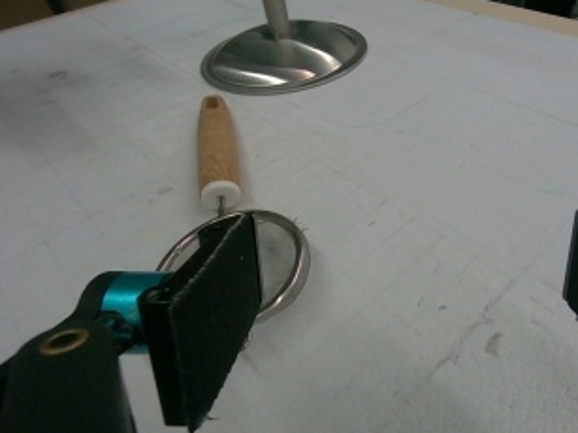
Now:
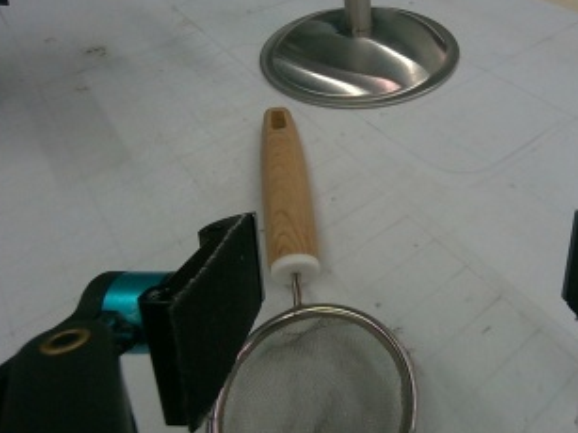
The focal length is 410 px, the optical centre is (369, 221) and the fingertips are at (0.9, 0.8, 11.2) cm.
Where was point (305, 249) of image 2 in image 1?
[228, 178]
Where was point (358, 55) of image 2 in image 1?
[281, 54]
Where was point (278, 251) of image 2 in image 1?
[205, 181]
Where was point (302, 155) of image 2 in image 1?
[232, 128]
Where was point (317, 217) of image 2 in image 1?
[243, 168]
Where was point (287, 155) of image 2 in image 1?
[217, 123]
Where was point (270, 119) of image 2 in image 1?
[205, 103]
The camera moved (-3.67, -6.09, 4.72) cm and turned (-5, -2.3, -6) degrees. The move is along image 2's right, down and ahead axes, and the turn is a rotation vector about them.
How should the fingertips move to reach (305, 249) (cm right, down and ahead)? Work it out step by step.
Same point in image 1: (228, 178)
Lens distortion: small
With the camera's turn undone = (228, 178) rotated by (5, 2.3, 6) degrees = (251, 128)
Disparity in y = 128 - 249 = -121 px
Pixels from centre = 128 - 221 = -93 px
Depth = (focal length × move down - pixels from centre × move ahead) / disparity = (410 × (-6.09) - (-93) × 4.72) / (-121) = (-2496.9 - (-438.96)) / (-121) = -2057.94 / (-121) = 17.0 cm
Right of the camera = (x - centre x) × depth / focal length = (305 - 369) × 17.0 / 410 = -2.7 cm
Down from the camera = (y - centre y) × depth / focal length = (249 - 221) × 17.0 / 410 = 1.2 cm
Offset = (right, down, depth) - fingertips = (-2.7, 1.2, 17.0) - (0.9, 0.8, 11.2) = (-3.6, 0.4, 5.8) cm
Between the fingers? no
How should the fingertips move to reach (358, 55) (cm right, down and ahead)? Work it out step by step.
Same point in image 1: (281, 54)
Lens distortion: small
With the camera's turn undone = (281, 54) rotated by (5, 2.3, 6) degrees = (315, 4)
Disparity in y = 4 - 55 = -51 px
Pixels from centre = 4 - 221 = -217 px
Depth = (focal length × move down - pixels from centre × move ahead) / disparity = (410 × (-6.09) - (-217) × 4.72) / (-51) = (-2496.9 - (-1024.24)) / (-51) = -1472.66 / (-51) = 28.9 cm
Right of the camera = (x - centre x) × depth / focal length = (358 - 369) × 28.9 / 410 = -0.8 cm
Down from the camera = (y - centre y) × depth / focal length = (55 - 221) × 28.9 / 410 = -11.7 cm
Offset = (right, down, depth) - fingertips = (-0.8, -11.7, 28.9) - (0.9, 0.8, 11.2) = (-1.7, -12.5, 17.7) cm
Between the fingers? no
